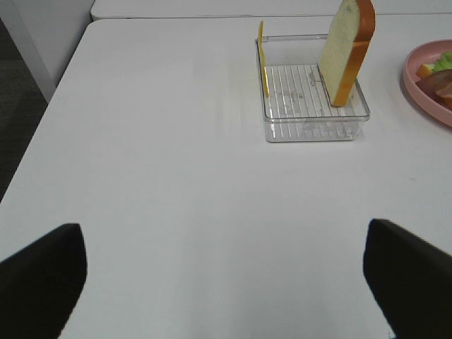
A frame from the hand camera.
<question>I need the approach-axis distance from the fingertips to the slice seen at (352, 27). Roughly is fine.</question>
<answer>I'd say 37 cm.</answer>
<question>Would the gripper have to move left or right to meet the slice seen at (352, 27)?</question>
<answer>Going by the photo, right.</answer>
